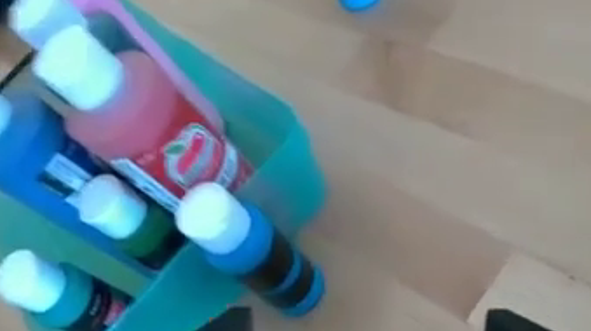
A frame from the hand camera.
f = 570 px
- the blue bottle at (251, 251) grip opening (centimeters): 3.2
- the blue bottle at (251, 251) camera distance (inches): 10.4
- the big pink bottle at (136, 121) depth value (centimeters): 24.4
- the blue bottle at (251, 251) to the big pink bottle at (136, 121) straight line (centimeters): 7.7
